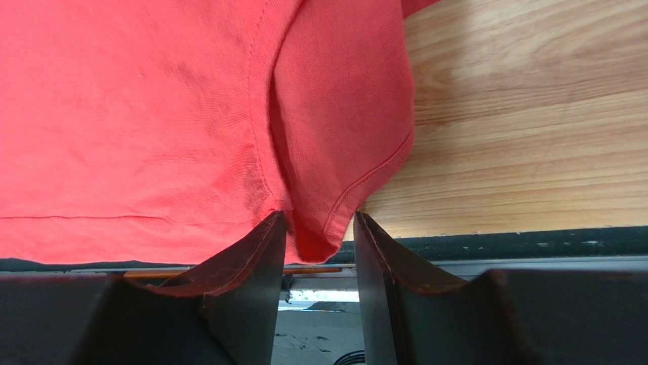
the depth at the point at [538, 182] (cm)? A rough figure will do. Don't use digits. Twelve centimetres.
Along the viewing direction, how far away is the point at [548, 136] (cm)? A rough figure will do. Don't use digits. Eleven centimetres.
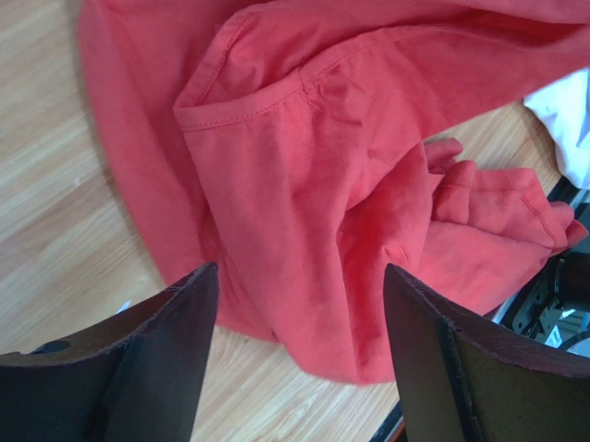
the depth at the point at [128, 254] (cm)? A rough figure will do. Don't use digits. Twenty-one centimetres.
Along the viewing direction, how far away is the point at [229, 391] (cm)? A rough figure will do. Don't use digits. Twenty-four centimetres.
